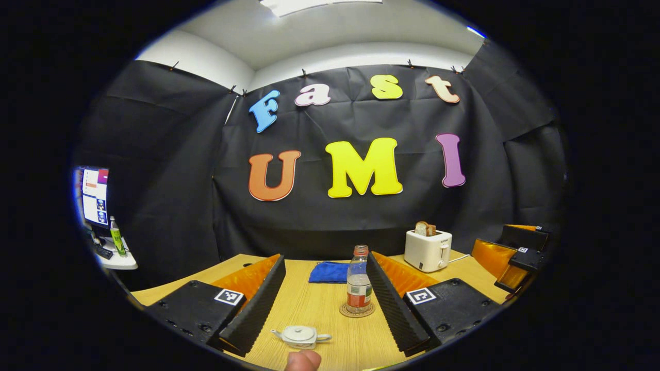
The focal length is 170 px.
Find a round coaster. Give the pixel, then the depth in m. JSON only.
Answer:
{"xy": [357, 310], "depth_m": 0.276}

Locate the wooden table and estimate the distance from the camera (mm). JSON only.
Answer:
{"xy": [314, 303], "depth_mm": 346}

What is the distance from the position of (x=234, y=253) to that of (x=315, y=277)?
1.955ft

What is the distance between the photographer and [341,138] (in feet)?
2.541

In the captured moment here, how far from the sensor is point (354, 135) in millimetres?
757

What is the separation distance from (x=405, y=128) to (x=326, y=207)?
1.946 ft

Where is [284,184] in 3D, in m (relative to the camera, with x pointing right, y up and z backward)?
(-0.215, 0.027, -0.790)

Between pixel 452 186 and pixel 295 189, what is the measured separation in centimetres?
75.2

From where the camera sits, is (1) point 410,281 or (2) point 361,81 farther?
(2) point 361,81

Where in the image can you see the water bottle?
(358,281)

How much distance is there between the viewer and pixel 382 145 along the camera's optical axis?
2.349 ft

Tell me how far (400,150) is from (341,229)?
0.491 m

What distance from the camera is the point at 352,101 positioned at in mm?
810

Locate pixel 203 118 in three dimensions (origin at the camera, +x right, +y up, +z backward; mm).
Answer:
(-797, 515, -733)

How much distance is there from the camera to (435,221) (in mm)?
620

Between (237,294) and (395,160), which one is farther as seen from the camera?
(395,160)

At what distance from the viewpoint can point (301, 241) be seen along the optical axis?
2.350 ft

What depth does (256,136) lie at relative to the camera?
35.33 inches

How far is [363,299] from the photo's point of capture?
0.894ft

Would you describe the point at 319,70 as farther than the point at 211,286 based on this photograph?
Yes
